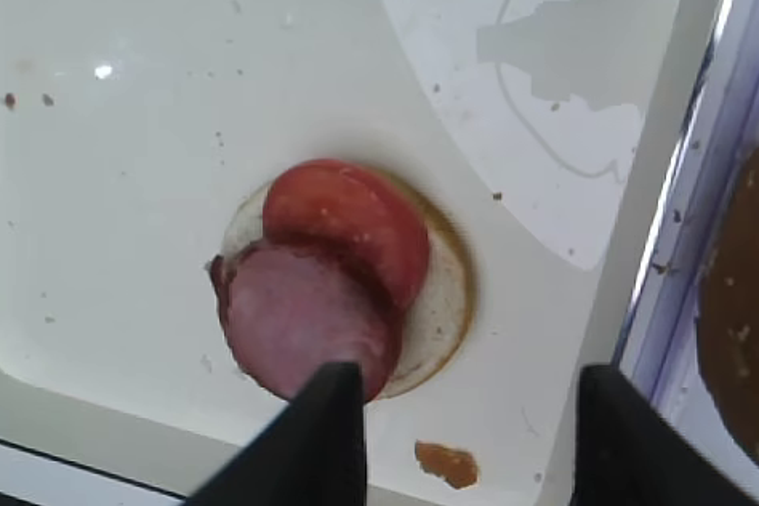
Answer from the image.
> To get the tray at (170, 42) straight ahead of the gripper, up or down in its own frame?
The gripper should go up.
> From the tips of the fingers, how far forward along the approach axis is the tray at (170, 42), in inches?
Something like 6.4 in.
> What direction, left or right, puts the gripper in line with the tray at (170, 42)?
Left, no doubt.
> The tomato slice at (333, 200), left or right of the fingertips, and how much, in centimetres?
4.1 cm left or so.
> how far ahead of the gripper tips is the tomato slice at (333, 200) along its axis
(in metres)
Approximately 0.124 m.
